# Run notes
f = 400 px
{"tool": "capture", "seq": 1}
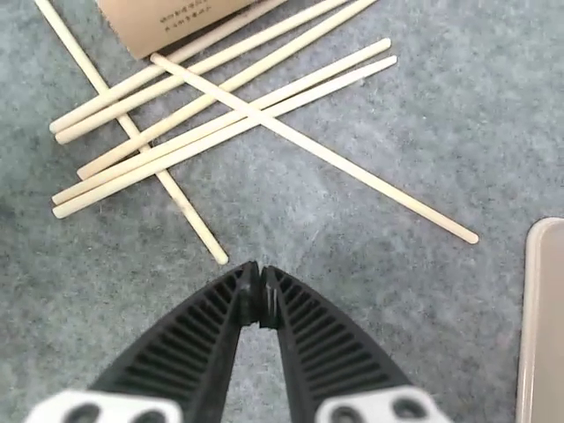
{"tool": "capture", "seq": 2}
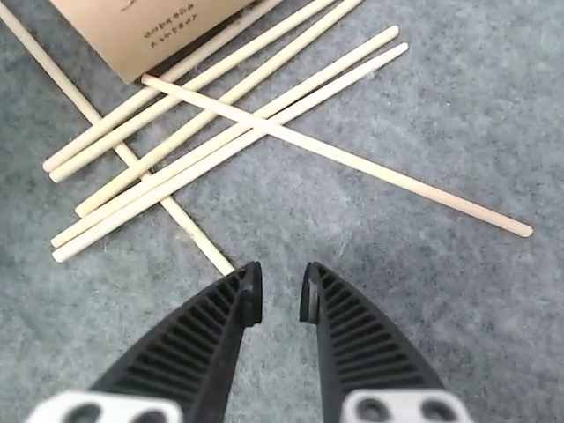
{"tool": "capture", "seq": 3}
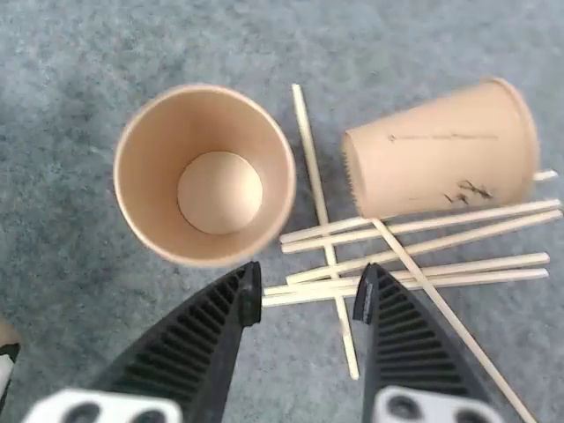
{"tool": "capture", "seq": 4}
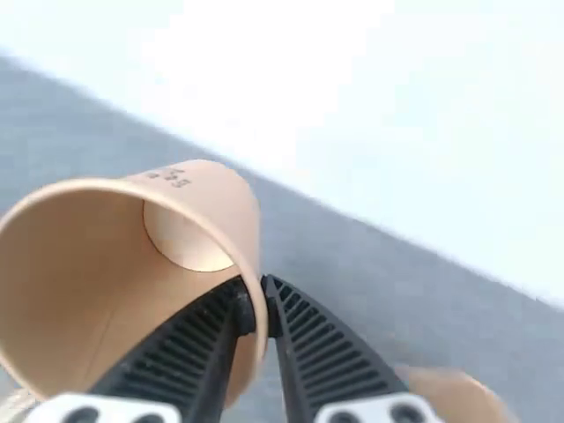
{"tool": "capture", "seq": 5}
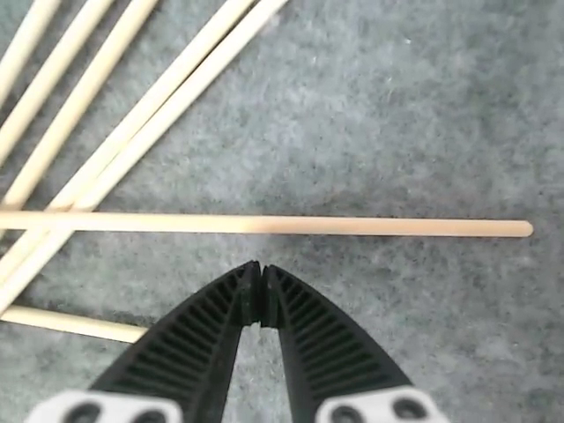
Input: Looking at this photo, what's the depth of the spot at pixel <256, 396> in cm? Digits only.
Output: 14.6
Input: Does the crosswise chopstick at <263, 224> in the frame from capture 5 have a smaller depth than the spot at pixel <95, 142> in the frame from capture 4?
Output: Yes.
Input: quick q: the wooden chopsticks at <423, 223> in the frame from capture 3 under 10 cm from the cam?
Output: No.
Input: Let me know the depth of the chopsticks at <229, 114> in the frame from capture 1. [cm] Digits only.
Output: 20.5
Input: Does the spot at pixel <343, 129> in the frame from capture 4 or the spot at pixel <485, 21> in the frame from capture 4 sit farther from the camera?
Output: spot at pixel <343, 129> in the frame from capture 4
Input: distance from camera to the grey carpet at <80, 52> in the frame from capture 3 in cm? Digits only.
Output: 24.5
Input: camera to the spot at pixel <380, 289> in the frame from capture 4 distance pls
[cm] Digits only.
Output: 45.1
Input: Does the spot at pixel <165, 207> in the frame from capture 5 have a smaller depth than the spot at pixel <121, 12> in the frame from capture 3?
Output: Yes.
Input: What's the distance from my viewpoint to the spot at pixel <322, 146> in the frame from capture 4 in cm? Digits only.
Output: 48.5
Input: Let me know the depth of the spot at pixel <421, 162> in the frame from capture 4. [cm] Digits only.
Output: 47.4
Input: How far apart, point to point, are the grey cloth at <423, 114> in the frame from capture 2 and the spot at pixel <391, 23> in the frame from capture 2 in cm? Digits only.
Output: 5.4
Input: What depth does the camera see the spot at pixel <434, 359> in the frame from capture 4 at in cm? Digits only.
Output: 42.7
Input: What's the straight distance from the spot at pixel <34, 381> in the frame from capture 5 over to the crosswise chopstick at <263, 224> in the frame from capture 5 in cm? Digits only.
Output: 10.2
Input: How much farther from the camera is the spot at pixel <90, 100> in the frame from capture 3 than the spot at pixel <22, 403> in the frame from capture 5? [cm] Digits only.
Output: 10.0
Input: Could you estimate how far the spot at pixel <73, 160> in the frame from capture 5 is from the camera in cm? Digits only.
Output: 13.3
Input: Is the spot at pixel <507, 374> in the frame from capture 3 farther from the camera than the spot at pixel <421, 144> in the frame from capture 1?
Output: Yes.
